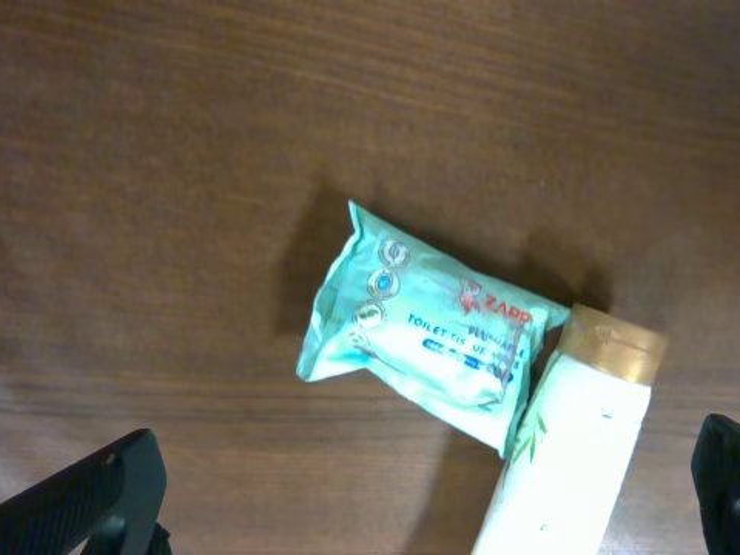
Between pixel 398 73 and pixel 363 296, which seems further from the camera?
pixel 398 73

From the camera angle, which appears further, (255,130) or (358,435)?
(358,435)

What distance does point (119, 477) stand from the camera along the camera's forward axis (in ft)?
0.261

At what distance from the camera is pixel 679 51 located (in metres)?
0.254

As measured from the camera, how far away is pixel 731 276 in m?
0.272

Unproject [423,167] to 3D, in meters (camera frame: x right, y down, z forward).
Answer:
(0.027, -0.054, 0.246)

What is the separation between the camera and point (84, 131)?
0.750 feet

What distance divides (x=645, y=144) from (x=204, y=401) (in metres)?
0.263

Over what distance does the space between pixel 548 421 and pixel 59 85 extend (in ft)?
0.861

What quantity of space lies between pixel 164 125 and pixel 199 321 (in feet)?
0.294

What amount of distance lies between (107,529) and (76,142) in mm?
199

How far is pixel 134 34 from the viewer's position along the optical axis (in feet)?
0.743

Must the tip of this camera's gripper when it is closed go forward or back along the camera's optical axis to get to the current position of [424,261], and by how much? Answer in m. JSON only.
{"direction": "forward", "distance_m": 0.131}

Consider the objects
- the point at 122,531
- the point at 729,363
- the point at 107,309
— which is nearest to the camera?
the point at 122,531

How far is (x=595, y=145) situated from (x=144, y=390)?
256 millimetres

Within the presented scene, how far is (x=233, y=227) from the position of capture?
0.239m

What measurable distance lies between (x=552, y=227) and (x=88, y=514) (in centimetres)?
23.6

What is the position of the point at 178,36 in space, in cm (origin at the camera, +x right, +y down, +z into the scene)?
(-8.4, -10.7, 22.9)

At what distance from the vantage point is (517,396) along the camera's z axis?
23.1 centimetres

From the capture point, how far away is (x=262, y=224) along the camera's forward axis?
24.1cm

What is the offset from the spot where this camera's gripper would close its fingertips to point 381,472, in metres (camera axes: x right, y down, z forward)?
(-0.002, 0.067, 0.165)

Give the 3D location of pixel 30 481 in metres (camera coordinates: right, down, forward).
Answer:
(-0.154, 0.093, 0.242)

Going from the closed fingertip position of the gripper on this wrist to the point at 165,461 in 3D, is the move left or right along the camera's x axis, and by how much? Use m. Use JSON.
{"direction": "left", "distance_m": 0.044}

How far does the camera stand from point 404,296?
0.719 feet

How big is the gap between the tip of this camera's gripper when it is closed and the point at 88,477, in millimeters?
52

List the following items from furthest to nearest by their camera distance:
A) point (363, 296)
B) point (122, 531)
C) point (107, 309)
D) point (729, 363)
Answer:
point (729, 363), point (107, 309), point (363, 296), point (122, 531)

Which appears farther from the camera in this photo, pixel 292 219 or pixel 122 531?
pixel 292 219
